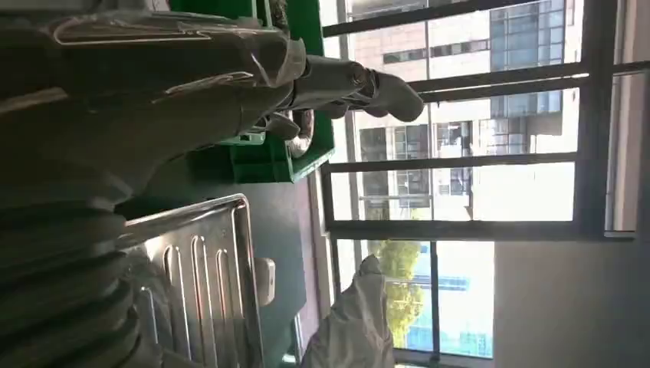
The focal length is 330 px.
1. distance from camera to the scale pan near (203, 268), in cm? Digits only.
40.0
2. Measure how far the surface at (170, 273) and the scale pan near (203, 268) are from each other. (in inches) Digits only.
2.2
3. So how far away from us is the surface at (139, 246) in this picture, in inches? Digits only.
12.2
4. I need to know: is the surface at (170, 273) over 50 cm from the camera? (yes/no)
No
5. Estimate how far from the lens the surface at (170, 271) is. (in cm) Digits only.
34.8
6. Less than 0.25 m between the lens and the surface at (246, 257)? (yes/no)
No
